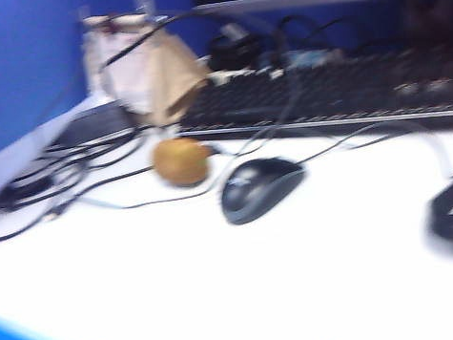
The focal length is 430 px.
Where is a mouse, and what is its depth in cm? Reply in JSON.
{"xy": [260, 182], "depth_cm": 42.2}
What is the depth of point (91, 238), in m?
0.461
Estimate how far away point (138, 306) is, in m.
0.365
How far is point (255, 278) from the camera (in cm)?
36.1
